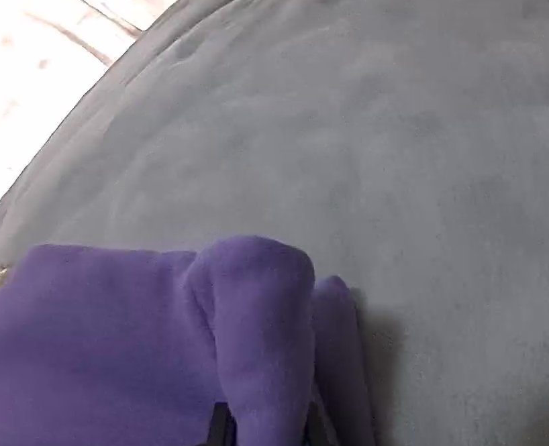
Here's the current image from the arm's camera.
From the viewpoint of this photo, the spot at pixel (x=44, y=208) is 574mm away.
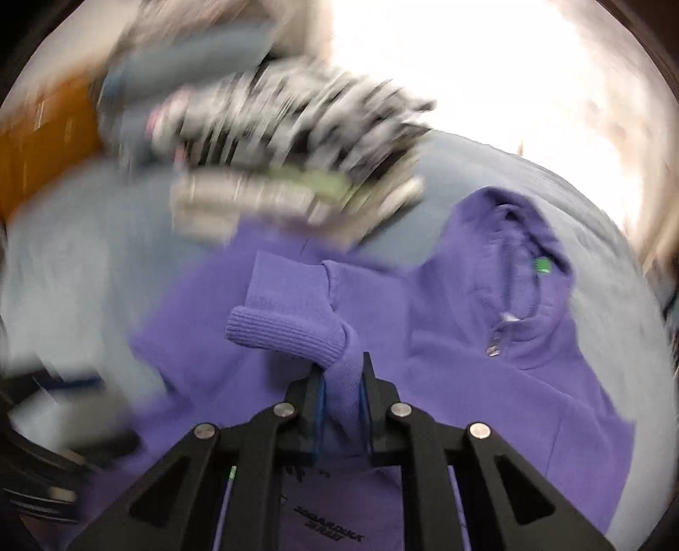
From the viewpoint of this photo, the spot at pixel (x=401, y=250) is 322mm away.
